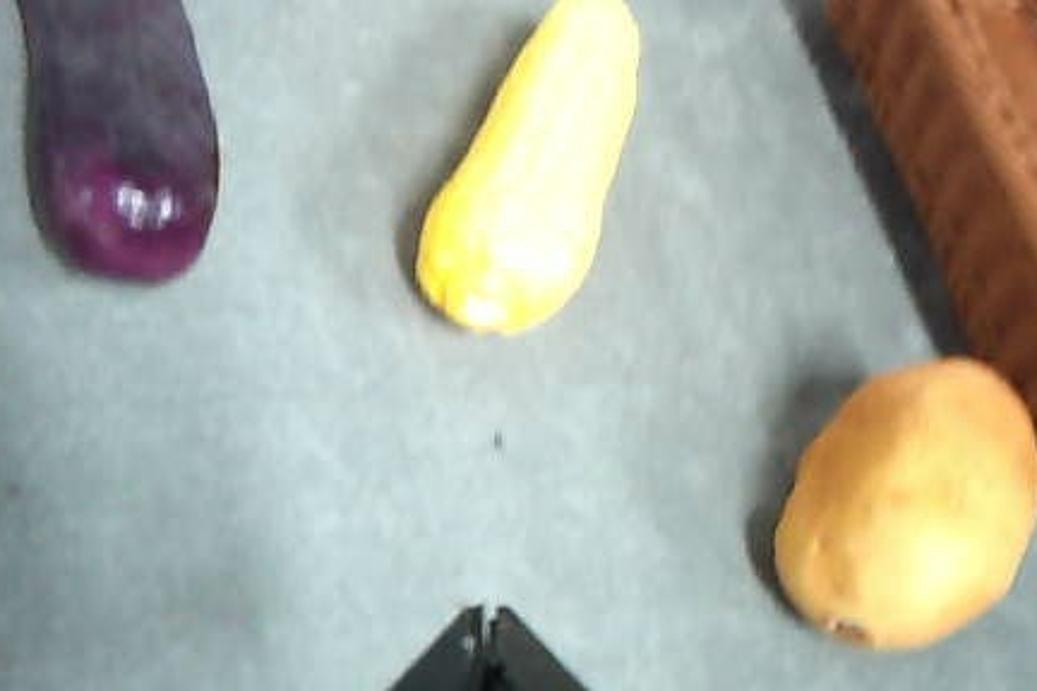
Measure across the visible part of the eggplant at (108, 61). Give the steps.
Real size ~ 3.7 cm
Edges: (27, 70), (196, 52)
Size in pixels = sqrt((196 - 27)**2 + (70 - 52)**2) = 170 px
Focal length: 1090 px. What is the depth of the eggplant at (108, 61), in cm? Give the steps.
Distance from the camera = focal length * real size / size in pixels = 1090 * 3.7 / 170 = 23.7 cm
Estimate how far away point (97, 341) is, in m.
0.25
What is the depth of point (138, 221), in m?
0.23
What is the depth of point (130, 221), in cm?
23.0
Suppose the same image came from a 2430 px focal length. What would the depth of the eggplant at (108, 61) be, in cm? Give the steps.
Distance from the camera = focal length * real size / size in pixels = 2430 * 3.7 / 170 = 52.9 cm
